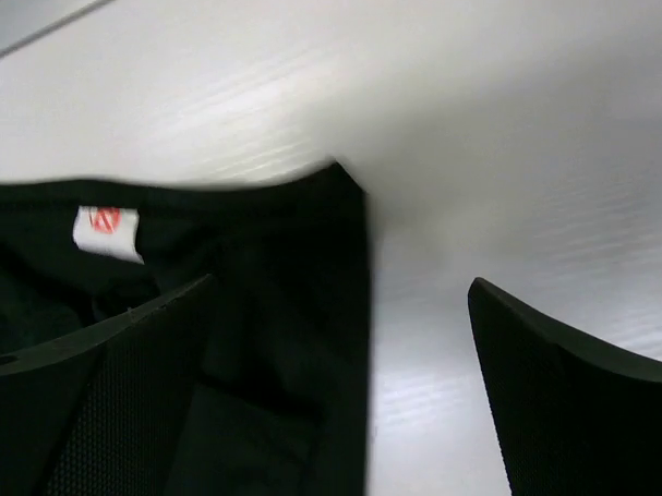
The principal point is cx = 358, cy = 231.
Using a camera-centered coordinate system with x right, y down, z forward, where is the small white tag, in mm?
(-116, -1, 193)

